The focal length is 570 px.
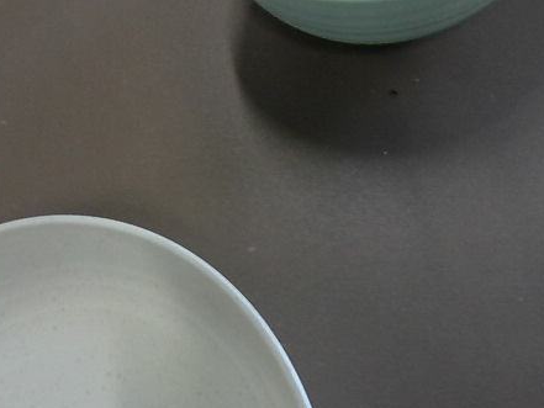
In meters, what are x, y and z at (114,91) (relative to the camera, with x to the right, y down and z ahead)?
(-0.068, -0.048, 0.251)

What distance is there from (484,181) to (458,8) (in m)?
0.06

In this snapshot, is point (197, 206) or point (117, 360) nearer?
point (117, 360)

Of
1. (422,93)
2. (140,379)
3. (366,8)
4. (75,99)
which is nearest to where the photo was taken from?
(366,8)

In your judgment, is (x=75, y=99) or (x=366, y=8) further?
(x=75, y=99)

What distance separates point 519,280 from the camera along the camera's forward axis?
188mm

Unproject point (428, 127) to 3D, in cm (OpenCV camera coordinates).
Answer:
(5.8, -2.8, 21.4)

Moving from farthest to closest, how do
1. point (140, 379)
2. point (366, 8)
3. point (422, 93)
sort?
point (422, 93), point (140, 379), point (366, 8)

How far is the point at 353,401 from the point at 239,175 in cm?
9.4

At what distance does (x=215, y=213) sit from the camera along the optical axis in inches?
8.70

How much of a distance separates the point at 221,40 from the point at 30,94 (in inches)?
3.55

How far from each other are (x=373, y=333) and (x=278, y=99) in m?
0.10

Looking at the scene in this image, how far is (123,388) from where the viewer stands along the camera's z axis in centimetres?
19.9

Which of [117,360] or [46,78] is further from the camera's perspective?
[46,78]

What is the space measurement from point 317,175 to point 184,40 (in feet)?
0.29

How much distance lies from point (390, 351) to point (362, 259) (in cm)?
3.4

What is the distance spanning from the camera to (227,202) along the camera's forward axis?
22.1cm

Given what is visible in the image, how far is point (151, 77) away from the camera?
9.81 inches

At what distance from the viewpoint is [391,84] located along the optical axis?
22.3 cm

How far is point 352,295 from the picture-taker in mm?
199

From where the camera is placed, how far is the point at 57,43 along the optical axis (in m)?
0.27

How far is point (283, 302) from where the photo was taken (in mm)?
204

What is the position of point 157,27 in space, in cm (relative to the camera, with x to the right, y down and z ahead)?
(-5.1, -7.8, 25.7)
